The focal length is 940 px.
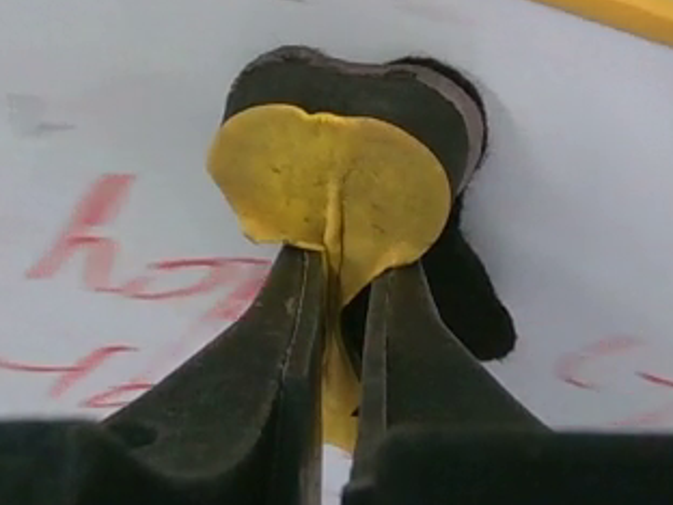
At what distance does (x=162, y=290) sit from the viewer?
0.182 meters

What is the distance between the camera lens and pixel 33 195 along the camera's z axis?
0.558 feet

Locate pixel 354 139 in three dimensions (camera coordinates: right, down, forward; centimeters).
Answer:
(0.3, -1.5, 12.5)

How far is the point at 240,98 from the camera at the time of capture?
13.1cm

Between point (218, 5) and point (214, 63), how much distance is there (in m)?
0.010

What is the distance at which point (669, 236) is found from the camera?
0.167 meters

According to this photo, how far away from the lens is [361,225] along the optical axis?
0.426ft

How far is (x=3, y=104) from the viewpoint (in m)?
0.158

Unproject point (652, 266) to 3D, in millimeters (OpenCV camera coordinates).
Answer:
(59, 2, 172)

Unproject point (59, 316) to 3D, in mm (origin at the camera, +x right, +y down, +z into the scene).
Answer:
(-54, 12, 190)

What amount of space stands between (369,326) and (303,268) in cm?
2.3

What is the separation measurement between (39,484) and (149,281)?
0.149m

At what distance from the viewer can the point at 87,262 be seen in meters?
0.180

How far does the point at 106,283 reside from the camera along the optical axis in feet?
0.600

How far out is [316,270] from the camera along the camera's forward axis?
125mm
